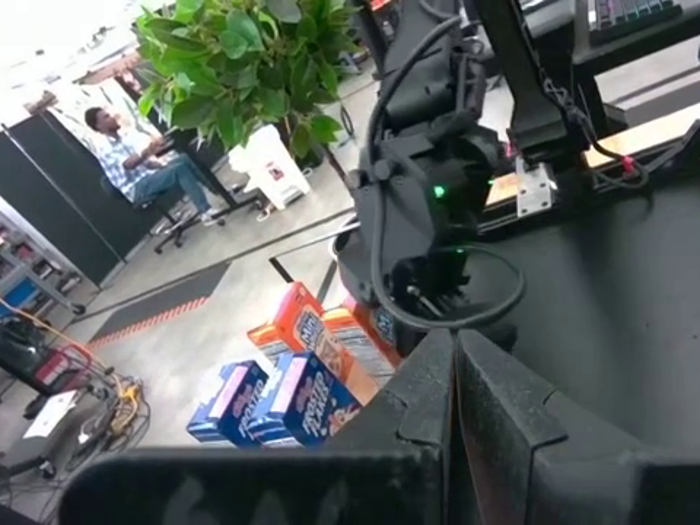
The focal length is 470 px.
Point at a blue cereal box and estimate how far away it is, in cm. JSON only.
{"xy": [308, 403], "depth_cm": 39.1}
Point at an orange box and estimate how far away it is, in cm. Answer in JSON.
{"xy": [295, 333], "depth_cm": 49.6}
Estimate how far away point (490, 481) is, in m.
0.075
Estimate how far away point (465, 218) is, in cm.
36.4
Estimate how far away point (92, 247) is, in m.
4.891
